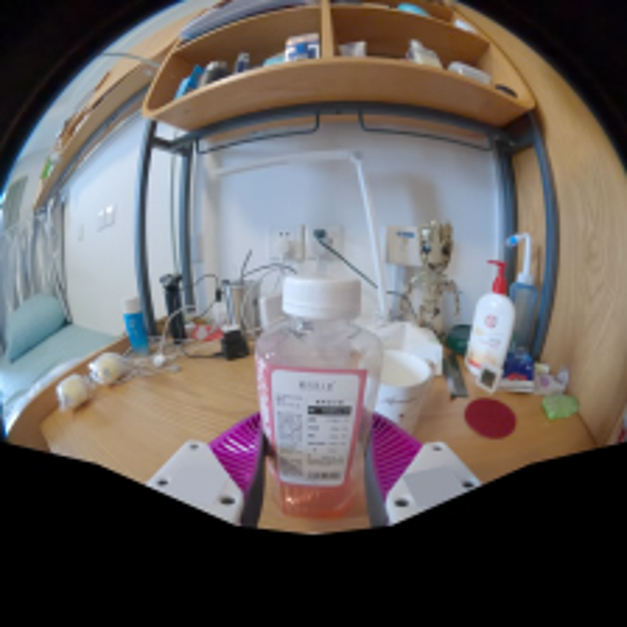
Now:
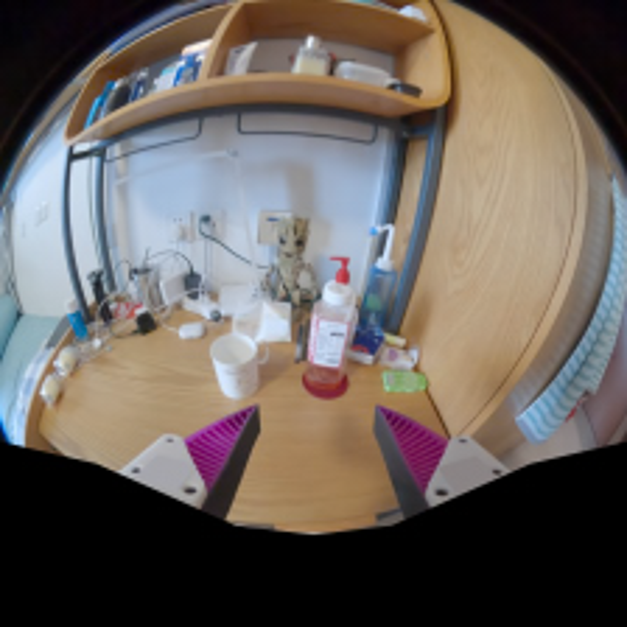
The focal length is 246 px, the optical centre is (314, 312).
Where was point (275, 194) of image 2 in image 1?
[399, 209]
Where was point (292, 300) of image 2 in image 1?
[433, 327]
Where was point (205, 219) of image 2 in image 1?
[320, 234]
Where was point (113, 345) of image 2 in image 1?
[182, 366]
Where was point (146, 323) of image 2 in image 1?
[236, 345]
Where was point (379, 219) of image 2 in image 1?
[501, 238]
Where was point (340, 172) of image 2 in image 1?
[460, 188]
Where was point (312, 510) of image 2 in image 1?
out of view
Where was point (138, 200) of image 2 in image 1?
[234, 208]
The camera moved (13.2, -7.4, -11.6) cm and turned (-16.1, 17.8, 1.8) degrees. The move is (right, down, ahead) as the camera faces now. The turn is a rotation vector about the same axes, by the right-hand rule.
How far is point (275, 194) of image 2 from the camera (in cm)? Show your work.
Same point in image 1: (399, 209)
Lens distortion: too large to triangulate
Depth by eye ≈ 56.3 cm
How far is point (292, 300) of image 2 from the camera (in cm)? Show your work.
Same point in image 1: (433, 327)
Lens distortion: too large to triangulate
Depth by eye ≈ 57.9 cm
